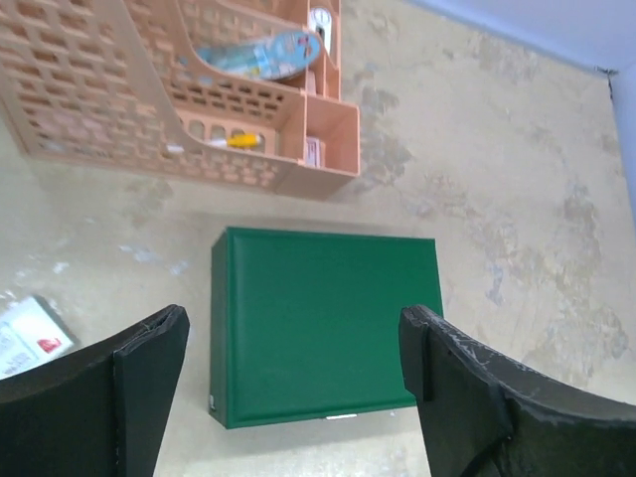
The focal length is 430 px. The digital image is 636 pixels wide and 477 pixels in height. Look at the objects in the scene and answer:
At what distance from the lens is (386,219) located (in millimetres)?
556

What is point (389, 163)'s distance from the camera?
58.0 centimetres

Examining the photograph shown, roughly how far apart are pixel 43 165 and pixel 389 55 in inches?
18.67

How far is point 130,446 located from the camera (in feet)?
0.34

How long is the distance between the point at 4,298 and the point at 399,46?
59.2cm

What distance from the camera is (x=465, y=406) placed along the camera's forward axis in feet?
0.30

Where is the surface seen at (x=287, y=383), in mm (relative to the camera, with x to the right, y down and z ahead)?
(-26, 125, 367)

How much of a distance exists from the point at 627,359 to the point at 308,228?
1.890ft

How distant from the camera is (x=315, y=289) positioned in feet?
1.31

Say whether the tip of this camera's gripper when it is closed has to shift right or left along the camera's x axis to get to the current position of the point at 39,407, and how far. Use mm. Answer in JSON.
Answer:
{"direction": "left", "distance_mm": 38}

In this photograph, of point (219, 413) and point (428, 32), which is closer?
point (219, 413)

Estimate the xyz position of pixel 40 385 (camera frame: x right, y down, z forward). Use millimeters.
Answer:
(-50, 26, 76)

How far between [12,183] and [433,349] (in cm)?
43.5

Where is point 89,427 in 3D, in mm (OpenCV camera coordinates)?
(-45, 37, 84)

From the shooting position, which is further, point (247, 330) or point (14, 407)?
point (247, 330)

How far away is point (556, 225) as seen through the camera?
0.69 metres

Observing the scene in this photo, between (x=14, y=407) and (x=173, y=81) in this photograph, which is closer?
(x=14, y=407)

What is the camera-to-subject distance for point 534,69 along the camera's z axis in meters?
0.76

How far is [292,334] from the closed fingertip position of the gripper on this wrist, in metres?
0.24

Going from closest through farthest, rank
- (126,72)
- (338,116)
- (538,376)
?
(538,376)
(126,72)
(338,116)

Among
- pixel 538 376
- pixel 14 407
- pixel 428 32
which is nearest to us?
pixel 14 407

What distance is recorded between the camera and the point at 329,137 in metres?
0.52

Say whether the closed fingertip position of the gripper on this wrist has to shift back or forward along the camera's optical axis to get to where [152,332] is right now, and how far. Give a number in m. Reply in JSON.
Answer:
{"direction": "back", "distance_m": 0.034}

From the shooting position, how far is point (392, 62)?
62.9cm

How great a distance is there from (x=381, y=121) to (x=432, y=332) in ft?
1.68

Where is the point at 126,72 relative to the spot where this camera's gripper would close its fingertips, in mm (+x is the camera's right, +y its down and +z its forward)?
(-123, -139, 141)

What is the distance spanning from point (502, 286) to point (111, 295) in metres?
0.50
